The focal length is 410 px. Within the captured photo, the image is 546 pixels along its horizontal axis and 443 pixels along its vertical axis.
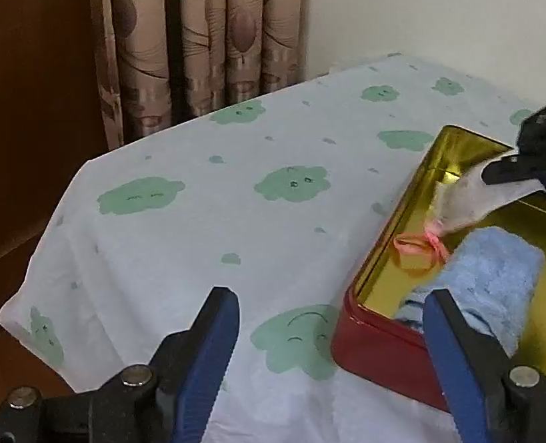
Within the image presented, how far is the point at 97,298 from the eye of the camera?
0.292m

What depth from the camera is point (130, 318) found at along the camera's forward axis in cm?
26.7

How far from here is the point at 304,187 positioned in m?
0.335

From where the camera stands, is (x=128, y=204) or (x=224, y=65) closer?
(x=128, y=204)

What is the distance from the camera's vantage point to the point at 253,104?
17.32 inches

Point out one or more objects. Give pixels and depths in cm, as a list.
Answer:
- folded blue towel [491,272]: 22.5 cm
- pink ribbon [421,249]: 28.1 cm
- tin [384,349]: 18.6 cm
- cloud-print sheet [204,232]: 28.9 cm

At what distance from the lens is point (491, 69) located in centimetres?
57.0

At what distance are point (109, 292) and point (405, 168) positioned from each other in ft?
0.926

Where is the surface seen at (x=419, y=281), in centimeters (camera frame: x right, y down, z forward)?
(10.0, 4.3, 26.9)

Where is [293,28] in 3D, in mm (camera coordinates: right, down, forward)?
(35, -395, 776)

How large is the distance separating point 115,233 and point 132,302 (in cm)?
5.6

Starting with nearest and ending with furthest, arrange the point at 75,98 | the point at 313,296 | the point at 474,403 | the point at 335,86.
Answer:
the point at 474,403 < the point at 313,296 < the point at 335,86 < the point at 75,98

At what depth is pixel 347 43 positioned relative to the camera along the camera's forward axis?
0.752m

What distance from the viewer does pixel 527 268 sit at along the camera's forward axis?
0.734 feet

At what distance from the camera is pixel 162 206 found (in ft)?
1.014

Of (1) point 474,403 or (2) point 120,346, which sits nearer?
(1) point 474,403

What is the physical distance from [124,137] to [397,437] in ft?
2.227

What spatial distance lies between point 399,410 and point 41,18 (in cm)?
75.2
